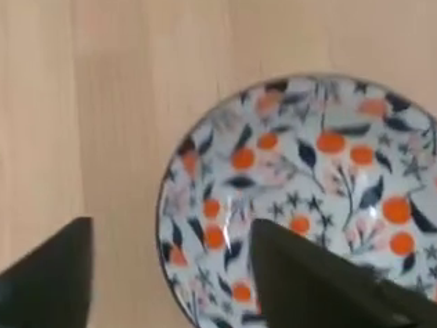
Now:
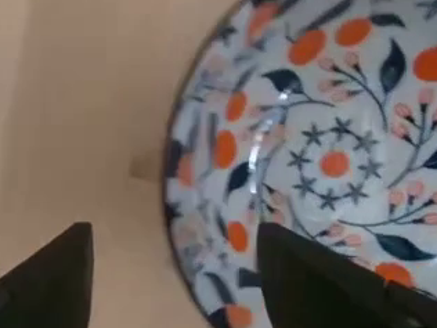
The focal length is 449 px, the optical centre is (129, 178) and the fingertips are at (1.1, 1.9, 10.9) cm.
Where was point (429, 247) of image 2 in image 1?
[383, 264]
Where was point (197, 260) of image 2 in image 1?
[198, 308]
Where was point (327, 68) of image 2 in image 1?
[265, 165]
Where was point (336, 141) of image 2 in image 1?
[294, 209]
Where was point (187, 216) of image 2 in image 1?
[185, 283]
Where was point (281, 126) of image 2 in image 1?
[251, 210]
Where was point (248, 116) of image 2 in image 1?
[224, 211]
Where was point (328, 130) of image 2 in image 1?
[285, 203]
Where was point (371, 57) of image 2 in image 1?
[289, 150]
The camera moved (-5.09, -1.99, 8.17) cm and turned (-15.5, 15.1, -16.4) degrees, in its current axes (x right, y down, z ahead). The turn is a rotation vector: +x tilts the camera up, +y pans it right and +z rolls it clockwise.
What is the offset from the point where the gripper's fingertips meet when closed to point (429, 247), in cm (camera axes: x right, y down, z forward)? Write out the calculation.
Same point in image 1: (383, 264)
Lens distortion: small
Corrected for the turn = (383, 264) rotated by (15.5, -15.1, 16.4) degrees = (227, 184)
Disparity in x = 227 − 429 = -202 px
Pixels from centre = 227 − 129 = 98 px
Depth = (focal length × move right − pixels from centre × move ahead) ÷ disparity = (449 × (-5.09) − 98 × 8.17) ÷ (-202) = (-2285.41 − 800.66) ÷ (-202) = -3086.07 ÷ (-202) = 15.3 cm
Right of the camera = (x − centre x) × depth ÷ focal length = (429 − 129) × 15.3 ÷ 449 = 10.2 cm
Down from the camera = (y − centre y) × depth ÷ focal length = (247 − 178) × 15.3 ÷ 449 = 2.4 cm
From the fingertips = (right, down, depth) − fingertips = (10.2, 2.4, 15.3) − (1.1, 1.9, 10.9) = (9.1, 0.5, 4.4) cm
Is that point where the fingertips would close? no
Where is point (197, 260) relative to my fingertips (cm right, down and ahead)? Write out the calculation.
Same point in image 1: (198, 308)
Lens distortion: small
Corrected for the turn = (198, 308) rotated by (15.5, -15.1, 16.4) degrees = (58, 181)
Disparity in x = 58 − 197 = -139 px
Pixels from centre = 58 − 129 = -71 px
Depth = (focal length × move right − pixels from centre × move ahead) ÷ disparity = (449 × (-5.09) − (-71) × 8.17) ÷ (-139) = (-2285.41 − (-580.07)) ÷ (-139) = -1705.34 ÷ (-139) = 12.3 cm
Right of the camera = (x − centre x) × depth ÷ focal length = (197 − 129) × 12.3 ÷ 449 = 1.9 cm
Down from the camera = (y − centre y) × depth ÷ focal length = (260 − 178) × 12.3 ÷ 449 = 2.2 cm
From the fingertips = (right, down, depth) − fingertips = (1.9, 2.2, 12.3) − (1.1, 1.9, 10.9) = (0.8, 0.3, 1.4) cm
Is that point where the fingertips would close? maybe
